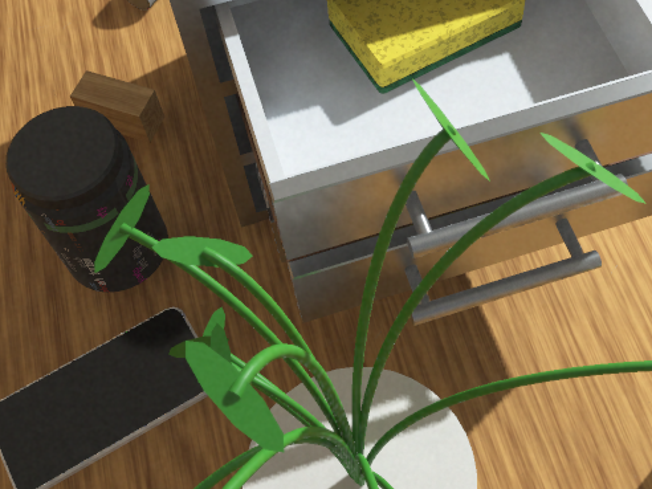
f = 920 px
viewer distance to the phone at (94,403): 65.7 centimetres
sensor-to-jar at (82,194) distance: 58.6 centimetres
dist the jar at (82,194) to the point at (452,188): 24.1 centimetres
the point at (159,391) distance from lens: 65.7 centimetres
